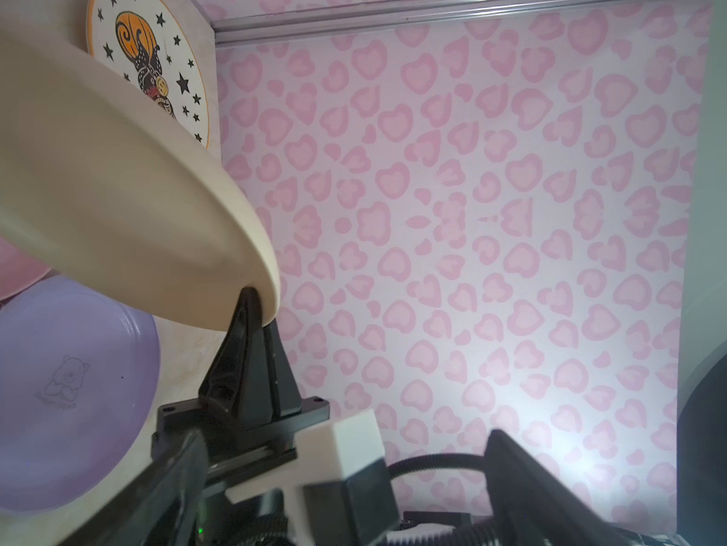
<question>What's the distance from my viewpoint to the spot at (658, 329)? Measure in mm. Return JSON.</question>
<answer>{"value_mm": 672}</answer>
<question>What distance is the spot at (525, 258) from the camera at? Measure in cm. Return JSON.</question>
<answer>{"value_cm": 66.5}</answer>
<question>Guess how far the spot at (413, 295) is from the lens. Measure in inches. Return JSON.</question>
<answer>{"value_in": 26.8}</answer>
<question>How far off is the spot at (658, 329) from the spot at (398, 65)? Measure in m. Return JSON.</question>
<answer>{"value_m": 0.739}</answer>
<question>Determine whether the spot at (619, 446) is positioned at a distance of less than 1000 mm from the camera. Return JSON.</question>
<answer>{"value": true}</answer>
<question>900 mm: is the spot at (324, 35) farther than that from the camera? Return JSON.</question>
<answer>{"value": false}</answer>
